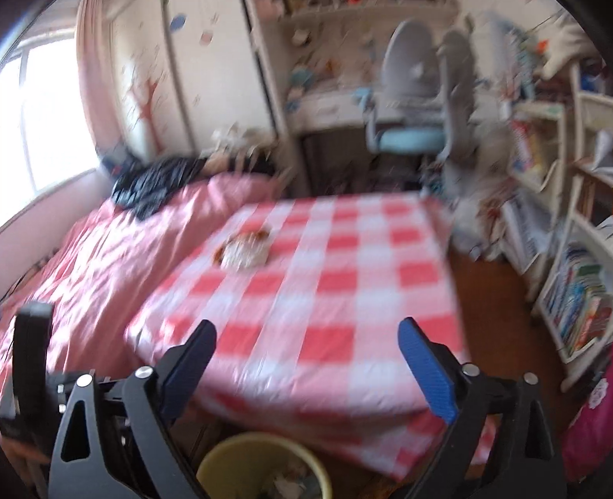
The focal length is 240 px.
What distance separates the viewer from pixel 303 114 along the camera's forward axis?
1.157 metres

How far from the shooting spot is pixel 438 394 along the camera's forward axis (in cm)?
6.4

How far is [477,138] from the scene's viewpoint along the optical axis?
26.60 inches

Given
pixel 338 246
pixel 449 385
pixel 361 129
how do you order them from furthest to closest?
pixel 361 129 > pixel 338 246 > pixel 449 385

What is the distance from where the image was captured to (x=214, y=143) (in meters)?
1.316

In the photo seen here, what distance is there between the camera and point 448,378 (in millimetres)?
62

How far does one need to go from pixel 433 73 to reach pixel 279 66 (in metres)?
0.962

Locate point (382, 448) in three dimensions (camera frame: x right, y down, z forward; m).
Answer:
(0.097, 0.251, 0.214)

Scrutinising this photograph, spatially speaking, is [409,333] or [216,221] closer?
[409,333]

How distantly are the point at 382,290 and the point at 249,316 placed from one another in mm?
177

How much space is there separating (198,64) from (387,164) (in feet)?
4.698

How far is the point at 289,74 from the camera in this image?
4.010 ft

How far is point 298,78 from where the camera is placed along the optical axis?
4.022 ft

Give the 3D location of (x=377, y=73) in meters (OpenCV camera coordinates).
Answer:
(0.490, -1.222, 1.276)

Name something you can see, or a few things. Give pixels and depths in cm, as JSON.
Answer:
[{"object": "office chair", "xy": [412, 109], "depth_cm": 66.2}]

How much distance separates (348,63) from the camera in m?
1.317

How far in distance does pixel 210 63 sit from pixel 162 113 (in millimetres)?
491

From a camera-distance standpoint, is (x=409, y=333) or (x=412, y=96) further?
(x=412, y=96)
